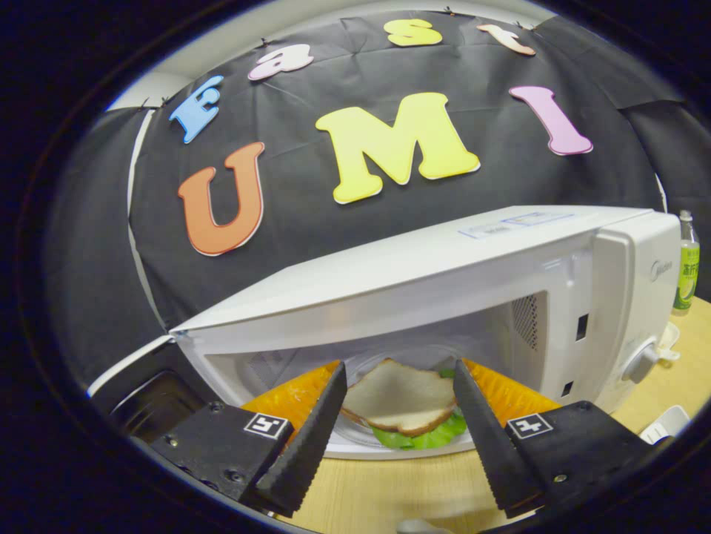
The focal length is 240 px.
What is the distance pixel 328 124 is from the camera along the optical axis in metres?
0.508

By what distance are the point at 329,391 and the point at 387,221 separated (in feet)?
1.492

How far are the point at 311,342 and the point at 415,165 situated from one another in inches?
19.90

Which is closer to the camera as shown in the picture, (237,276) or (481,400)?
(481,400)

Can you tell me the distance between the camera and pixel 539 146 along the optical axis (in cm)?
38.9

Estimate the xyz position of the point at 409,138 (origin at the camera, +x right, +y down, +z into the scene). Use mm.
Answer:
(117, -354, 483)

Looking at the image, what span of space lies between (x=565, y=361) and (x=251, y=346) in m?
0.231

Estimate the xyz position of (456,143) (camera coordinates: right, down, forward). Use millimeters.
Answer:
(228, -341, 460)

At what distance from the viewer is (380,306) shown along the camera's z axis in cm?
11.3

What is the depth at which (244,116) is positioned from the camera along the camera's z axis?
47.4 cm

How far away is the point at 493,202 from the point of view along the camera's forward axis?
455mm

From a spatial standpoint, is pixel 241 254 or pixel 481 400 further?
pixel 241 254

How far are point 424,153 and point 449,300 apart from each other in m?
0.508

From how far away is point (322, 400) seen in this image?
10.4 centimetres

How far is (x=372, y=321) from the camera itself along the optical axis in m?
0.116

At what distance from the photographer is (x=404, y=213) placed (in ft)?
1.670

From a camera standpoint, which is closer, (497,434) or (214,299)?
(497,434)

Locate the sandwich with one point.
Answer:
(402,404)
